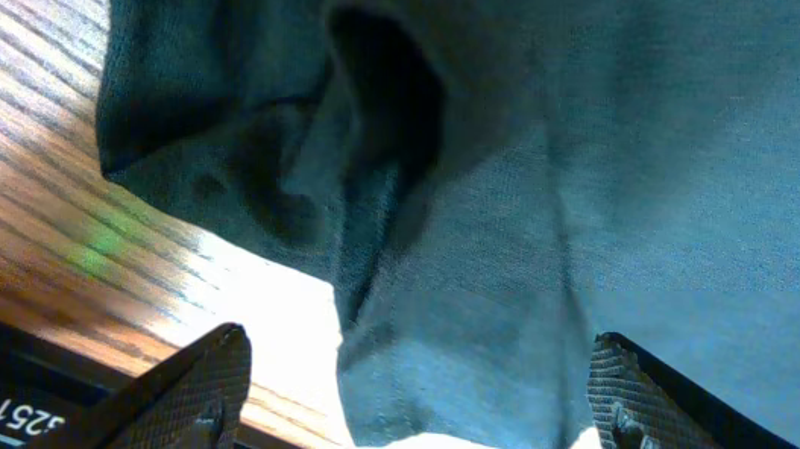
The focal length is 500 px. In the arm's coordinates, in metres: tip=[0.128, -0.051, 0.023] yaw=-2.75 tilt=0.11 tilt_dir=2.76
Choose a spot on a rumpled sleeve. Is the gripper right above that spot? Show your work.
Rumpled sleeve: at (453, 281)
Spot straight below the gripper: (410, 249)
Error right in the picture ≈ 0.011 m
Error up in the picture ≈ -0.012 m
Picture right, in the arm's axes = (cos(yaw), sin(yaw)) = (cos(-2.75), sin(-2.75)) = (-0.924, -0.382)
Picture up, in the arm's axes = (-sin(yaw), cos(yaw)) = (0.382, -0.924)
Move = error right × picture right + error up × picture up = 0.011 × (-0.924, -0.382) + (-0.012) × (0.382, -0.924) = (-0.015, 0.007) m
Target = tip + move = (0.128, -0.051) + (-0.015, 0.007) = (0.113, -0.044) m
Length of the move = √((-0.015)² + 0.007²) = 0.017 m
Lined up (within 0.02 m)? 0.017 < 0.02, so yes
